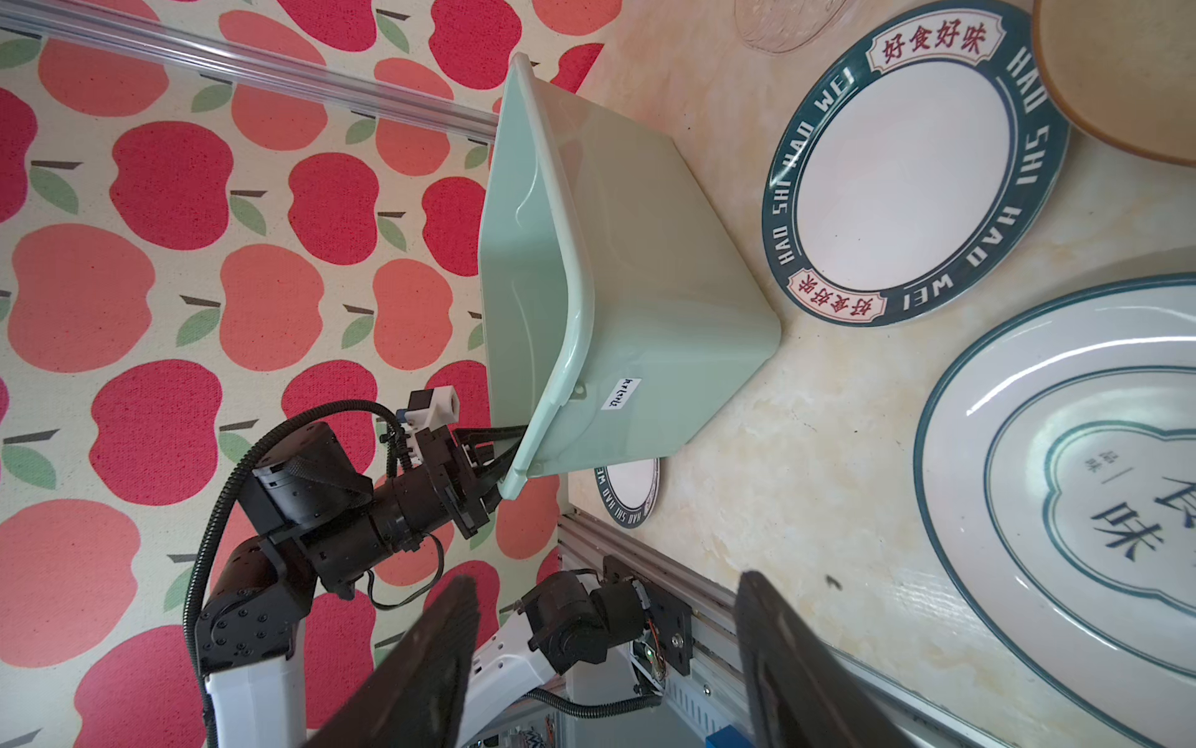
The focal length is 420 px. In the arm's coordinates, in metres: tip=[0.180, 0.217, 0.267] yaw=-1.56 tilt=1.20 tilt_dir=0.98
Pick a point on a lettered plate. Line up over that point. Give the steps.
Lettered plate: at (1056, 429)
Going straight down, the gripper lands at: (1064, 487)
Error right in the image: about -0.001 m
Error up in the image: about 0.026 m
Image right, in the arm's axes = (cos(yaw), sin(yaw)) = (cos(-1.56), sin(-1.56)) = (0.011, -1.000)
Image up, in the arm's axes = (-sin(yaw), cos(yaw)) = (1.000, 0.011)
Move = error right * image right + error up * image up = -0.001 * (0.011, -1.000) + 0.026 * (1.000, 0.011) = (0.026, 0.001) m
Target = tip + move = (0.180, 0.217) + (0.026, 0.001) = (0.206, 0.218) m
Distance to move = sqrt(0.026^2 + 0.001^2) = 0.026 m
Lined up before moving (within 0.02 m)? 0.026 >= 0.02, so no
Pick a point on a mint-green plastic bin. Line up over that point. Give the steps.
Mint-green plastic bin: at (620, 292)
Going straight down, the gripper lands at: (1064, 487)
Error right in the image: about -0.148 m
Error up in the image: about 0.107 m
Image right, in the arm's axes = (cos(yaw), sin(yaw)) = (cos(-1.56), sin(-1.56)) = (0.011, -1.000)
Image up, in the arm's axes = (-sin(yaw), cos(yaw)) = (1.000, 0.011)
Move = error right * image right + error up * image up = -0.148 * (0.011, -1.000) + 0.107 * (1.000, 0.011) = (0.105, 0.149) m
Target = tip + move = (0.180, 0.217) + (0.105, 0.149) = (0.285, 0.366) m
Distance to move = sqrt(0.105^2 + 0.149^2) = 0.182 m
Lined up before moving (within 0.02 m)? 0.182 >= 0.02, so no
